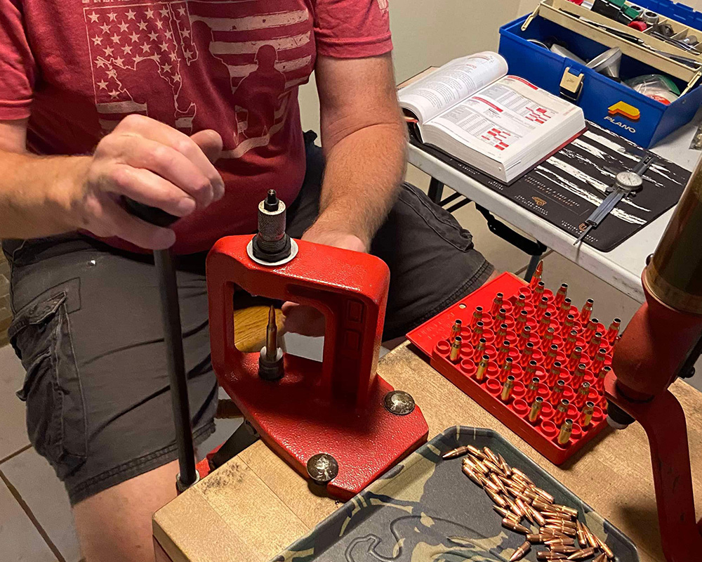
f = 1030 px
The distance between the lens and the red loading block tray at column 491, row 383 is 921 mm.
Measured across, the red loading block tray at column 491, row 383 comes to 121 mm.
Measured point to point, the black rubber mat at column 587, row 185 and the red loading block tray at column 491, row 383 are 382 mm apart.
